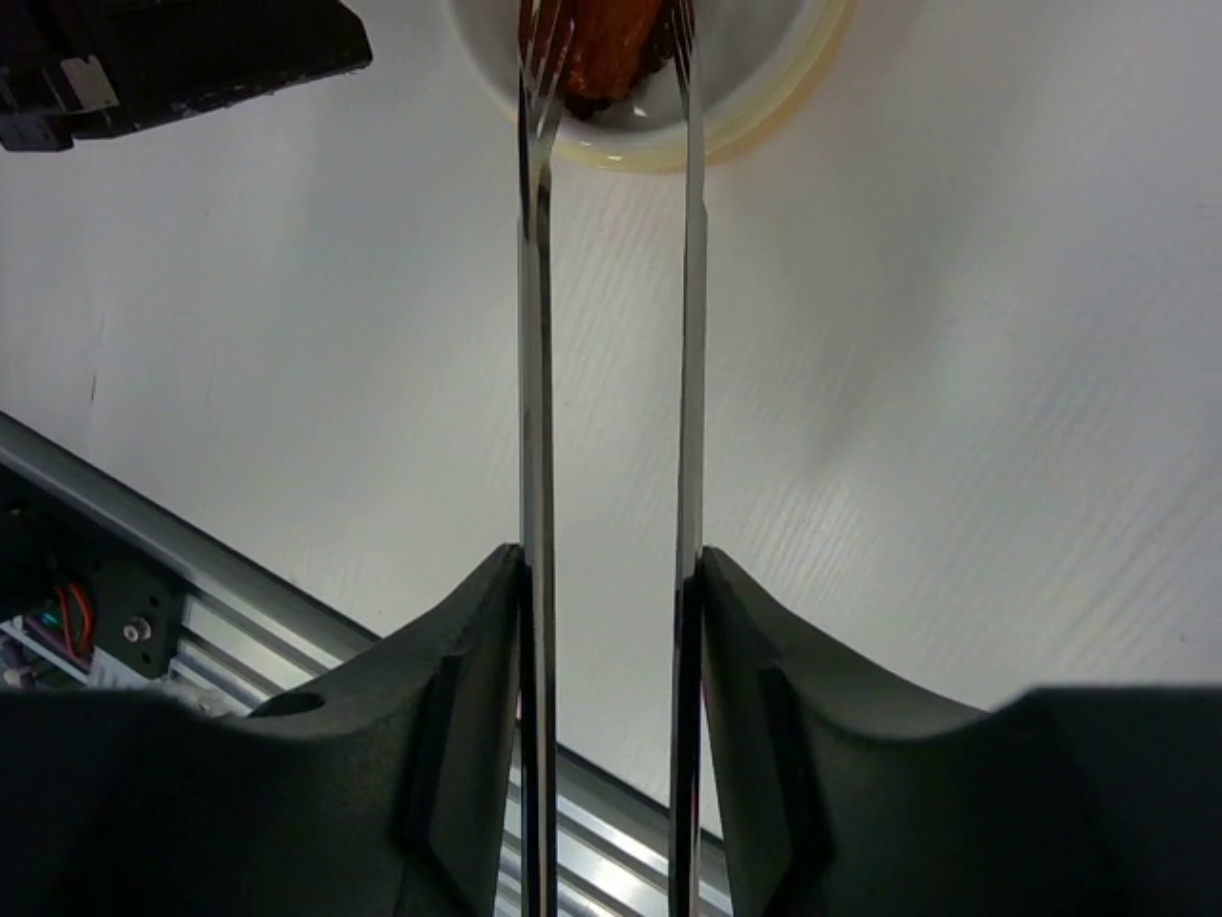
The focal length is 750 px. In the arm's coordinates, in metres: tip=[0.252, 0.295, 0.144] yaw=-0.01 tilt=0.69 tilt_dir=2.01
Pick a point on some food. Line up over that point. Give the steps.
Food: pixel (621, 37)
Spot straight below the gripper: (739, 432)
Gap right in the picture ≈ -0.027 m
Gap up in the picture ≈ 0.119 m
Picture right, in the arm's axes = (cos(yaw), sin(yaw)) = (cos(-0.01), sin(-0.01)) = (1.000, -0.010)
Picture up, in the arm's axes = (-sin(yaw), cos(yaw)) = (0.010, 1.000)
Move = gap right × picture right + gap up × picture up = -0.027 × (1.000, -0.010) + 0.119 × (0.010, 1.000) = (-0.026, 0.119) m
New position = tip + move = (0.252, 0.295) + (-0.026, 0.119) = (0.226, 0.414) m
Length of the move = √((-0.026)² + 0.119²) = 0.122 m
Already lined up (within 0.02 m)? 0.122 ≥ 0.02, so no
